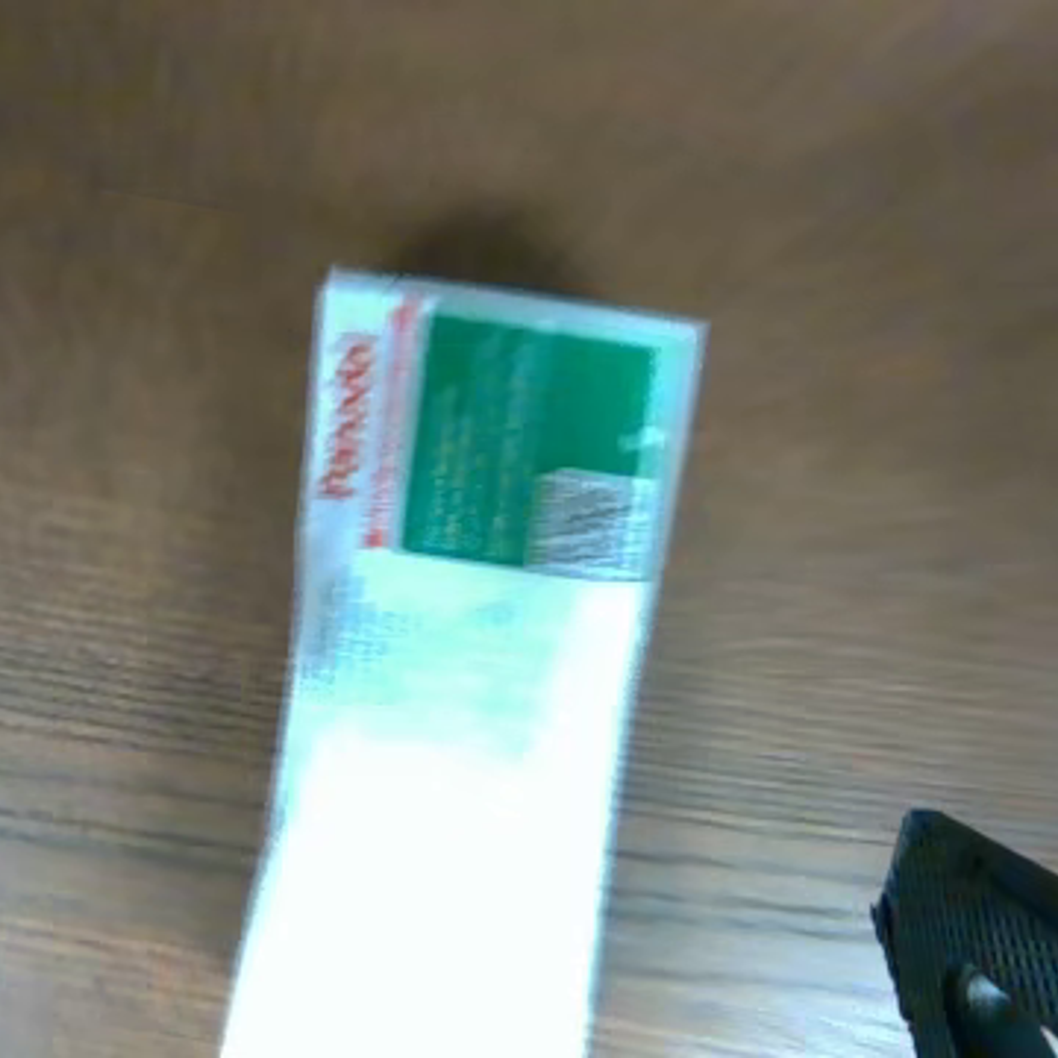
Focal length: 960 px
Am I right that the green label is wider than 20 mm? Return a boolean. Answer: True
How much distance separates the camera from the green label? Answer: 130 mm
